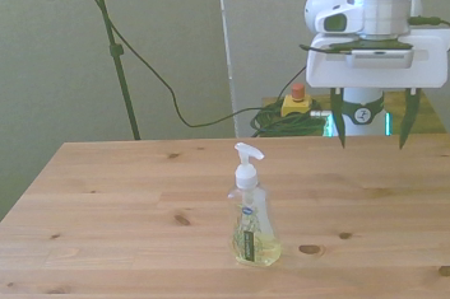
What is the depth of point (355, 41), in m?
0.682
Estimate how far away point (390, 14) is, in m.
0.641
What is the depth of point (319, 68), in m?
0.706
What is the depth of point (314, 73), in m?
0.710
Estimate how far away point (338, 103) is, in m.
0.733
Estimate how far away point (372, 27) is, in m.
0.650
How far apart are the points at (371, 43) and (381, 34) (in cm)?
2.3
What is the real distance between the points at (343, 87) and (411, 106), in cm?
10.1
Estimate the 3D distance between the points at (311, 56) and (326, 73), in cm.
3.3
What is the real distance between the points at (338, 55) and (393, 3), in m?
0.102
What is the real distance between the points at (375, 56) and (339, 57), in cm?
4.9
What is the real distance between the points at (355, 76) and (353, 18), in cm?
8.5
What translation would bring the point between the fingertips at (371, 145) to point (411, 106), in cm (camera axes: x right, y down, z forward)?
4.9, -5.4, -4.6
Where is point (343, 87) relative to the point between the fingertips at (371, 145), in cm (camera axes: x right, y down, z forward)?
-4.8, -8.2, -4.4
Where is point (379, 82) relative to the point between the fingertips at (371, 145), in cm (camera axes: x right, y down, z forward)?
0.0, -8.6, -6.3
